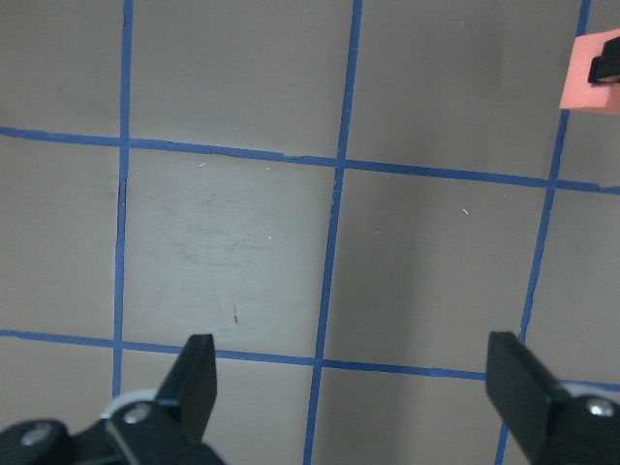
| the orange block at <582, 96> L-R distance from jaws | 21 cm right |
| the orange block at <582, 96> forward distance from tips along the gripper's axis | 26 cm |
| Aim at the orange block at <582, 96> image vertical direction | Up |
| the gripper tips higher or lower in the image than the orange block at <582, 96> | Lower |
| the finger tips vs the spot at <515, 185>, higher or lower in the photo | Lower |
